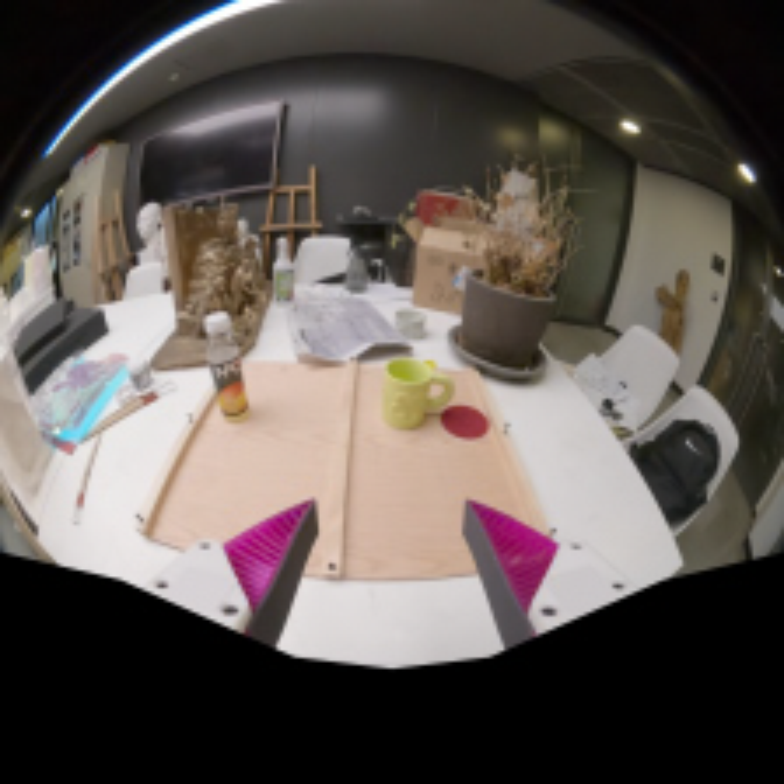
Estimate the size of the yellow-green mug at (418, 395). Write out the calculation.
True size: about 10.8 cm
Endpoints: (418, 362), (418, 425)
Size in the image = 425 - 362 = 63 px
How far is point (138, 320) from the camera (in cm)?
84.0
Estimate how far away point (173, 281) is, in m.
0.59
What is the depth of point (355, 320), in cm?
84.2
